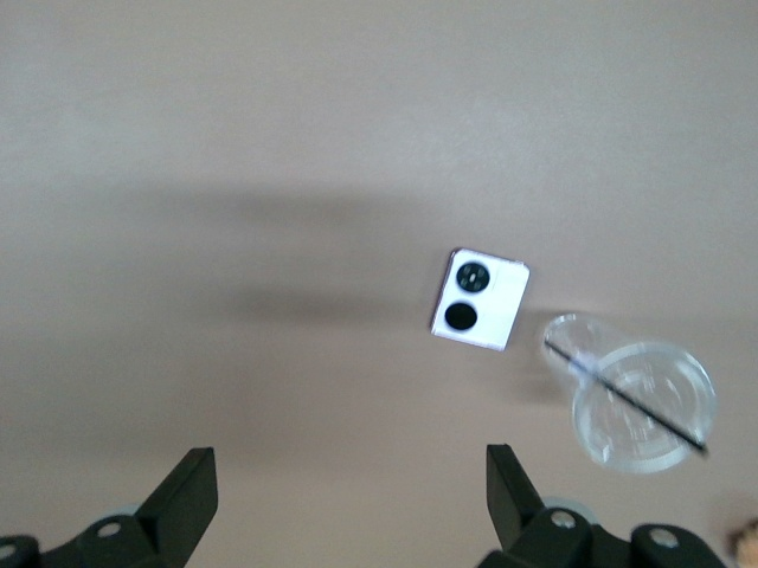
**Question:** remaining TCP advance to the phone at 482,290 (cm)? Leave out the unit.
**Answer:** 27.8

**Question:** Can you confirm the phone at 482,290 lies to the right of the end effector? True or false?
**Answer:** True.

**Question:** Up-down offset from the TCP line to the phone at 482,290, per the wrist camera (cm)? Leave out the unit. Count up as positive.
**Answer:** 2.3

